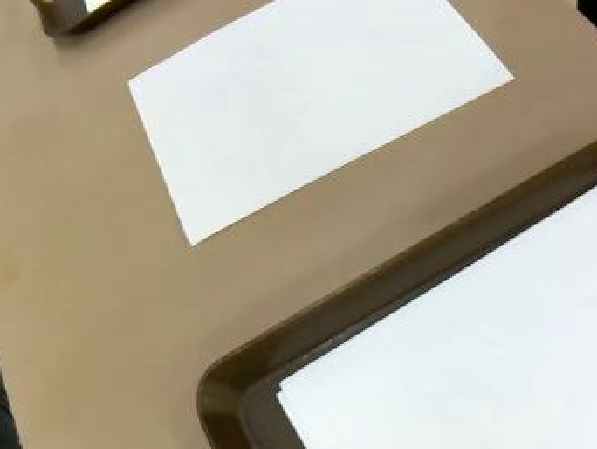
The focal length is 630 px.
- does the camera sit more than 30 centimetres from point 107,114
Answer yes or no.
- yes
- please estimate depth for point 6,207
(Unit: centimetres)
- roughly 58.4 centimetres
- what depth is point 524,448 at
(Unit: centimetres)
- roughly 36.3 centimetres
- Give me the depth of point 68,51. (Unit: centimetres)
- roughly 66.0 centimetres
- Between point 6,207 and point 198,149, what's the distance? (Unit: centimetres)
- roughly 21.2 centimetres
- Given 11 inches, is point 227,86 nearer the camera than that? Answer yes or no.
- no
